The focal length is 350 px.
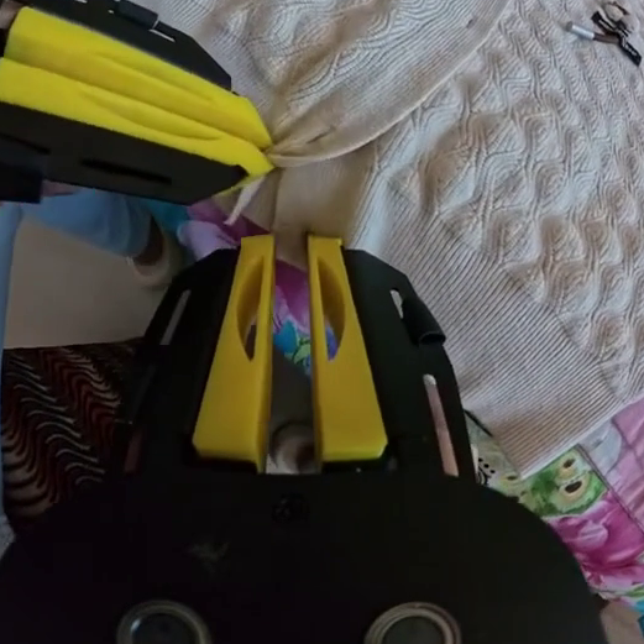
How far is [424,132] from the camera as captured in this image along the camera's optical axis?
139 mm

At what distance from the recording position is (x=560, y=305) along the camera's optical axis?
0.149 m

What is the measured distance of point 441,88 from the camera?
138 millimetres

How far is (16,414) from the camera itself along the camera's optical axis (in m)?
0.214

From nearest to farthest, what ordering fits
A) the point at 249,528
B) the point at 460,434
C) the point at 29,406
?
the point at 249,528 < the point at 460,434 < the point at 29,406

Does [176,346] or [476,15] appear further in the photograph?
[476,15]

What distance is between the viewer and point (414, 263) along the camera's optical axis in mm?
155

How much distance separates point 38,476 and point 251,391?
248 millimetres

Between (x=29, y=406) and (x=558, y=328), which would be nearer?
(x=558, y=328)

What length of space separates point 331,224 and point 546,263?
10.6cm

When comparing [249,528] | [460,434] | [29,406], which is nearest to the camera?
[249,528]

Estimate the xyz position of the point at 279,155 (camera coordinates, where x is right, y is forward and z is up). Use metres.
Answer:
(-0.018, 0.138, 0.072)

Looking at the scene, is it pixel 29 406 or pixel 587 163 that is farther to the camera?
pixel 29 406

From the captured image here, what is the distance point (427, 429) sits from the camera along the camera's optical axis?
6.9 cm

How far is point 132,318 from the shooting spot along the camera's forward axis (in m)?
0.686

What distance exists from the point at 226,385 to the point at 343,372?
2.5 centimetres

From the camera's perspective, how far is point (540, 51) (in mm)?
145

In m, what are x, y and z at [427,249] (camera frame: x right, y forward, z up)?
(0.048, 0.152, 0.031)

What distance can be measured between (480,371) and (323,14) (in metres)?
0.199

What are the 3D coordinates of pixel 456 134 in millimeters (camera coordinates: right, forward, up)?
(65, 140, 84)

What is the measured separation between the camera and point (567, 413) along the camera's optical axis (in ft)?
0.524

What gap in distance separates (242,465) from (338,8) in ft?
0.661
